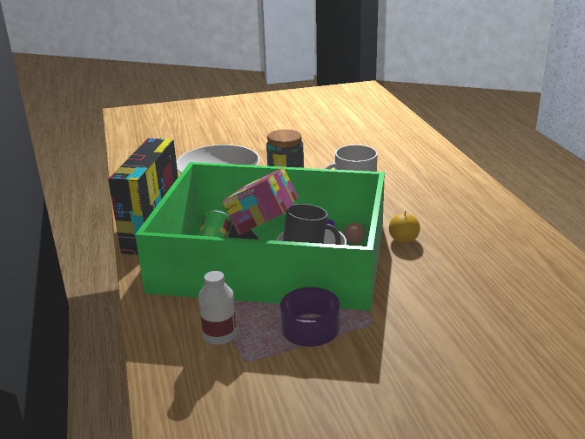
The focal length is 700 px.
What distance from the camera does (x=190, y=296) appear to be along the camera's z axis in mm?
1237

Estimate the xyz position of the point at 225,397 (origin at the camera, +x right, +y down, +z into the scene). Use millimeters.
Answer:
(-97, 256, 1016)

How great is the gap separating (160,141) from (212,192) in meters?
0.147

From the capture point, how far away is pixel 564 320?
114.4 centimetres

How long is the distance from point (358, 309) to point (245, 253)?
21.4 cm

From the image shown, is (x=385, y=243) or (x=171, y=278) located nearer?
(x=171, y=278)

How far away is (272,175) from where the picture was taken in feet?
4.093

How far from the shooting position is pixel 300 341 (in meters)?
1.104

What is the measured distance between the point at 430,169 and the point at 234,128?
0.575 meters

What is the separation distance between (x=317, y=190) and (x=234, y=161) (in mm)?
343

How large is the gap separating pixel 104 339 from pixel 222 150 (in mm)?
883

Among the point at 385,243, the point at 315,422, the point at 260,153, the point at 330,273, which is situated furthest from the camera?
the point at 260,153

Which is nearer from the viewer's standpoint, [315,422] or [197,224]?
[315,422]

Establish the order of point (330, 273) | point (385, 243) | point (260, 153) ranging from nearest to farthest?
point (330, 273), point (385, 243), point (260, 153)

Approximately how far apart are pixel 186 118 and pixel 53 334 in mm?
698

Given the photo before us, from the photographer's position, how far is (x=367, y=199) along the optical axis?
4.618 feet

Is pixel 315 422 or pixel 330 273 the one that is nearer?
pixel 315 422

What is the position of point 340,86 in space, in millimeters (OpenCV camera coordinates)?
(155, -426, 2243)

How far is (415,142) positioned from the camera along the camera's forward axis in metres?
1.825

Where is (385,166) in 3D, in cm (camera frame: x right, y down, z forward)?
(22.5, -12.8, 169.6)

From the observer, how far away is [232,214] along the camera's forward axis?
3.979ft

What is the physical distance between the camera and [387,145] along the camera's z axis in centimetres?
180.9

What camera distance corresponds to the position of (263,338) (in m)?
1.129
